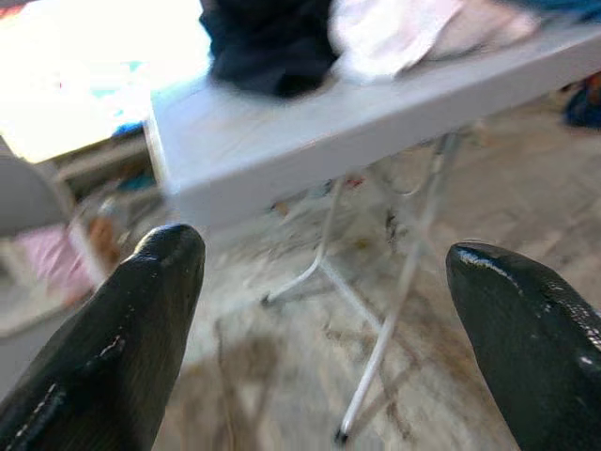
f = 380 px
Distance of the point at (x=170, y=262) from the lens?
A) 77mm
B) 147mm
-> A
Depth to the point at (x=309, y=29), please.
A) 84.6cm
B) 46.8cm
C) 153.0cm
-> B
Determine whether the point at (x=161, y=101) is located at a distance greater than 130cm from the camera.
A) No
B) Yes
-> A
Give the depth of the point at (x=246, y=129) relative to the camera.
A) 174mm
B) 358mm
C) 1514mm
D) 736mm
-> B
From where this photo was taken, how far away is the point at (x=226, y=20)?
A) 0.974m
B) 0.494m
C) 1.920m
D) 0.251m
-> B
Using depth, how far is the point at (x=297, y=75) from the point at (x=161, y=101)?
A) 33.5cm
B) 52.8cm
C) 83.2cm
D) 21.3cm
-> D
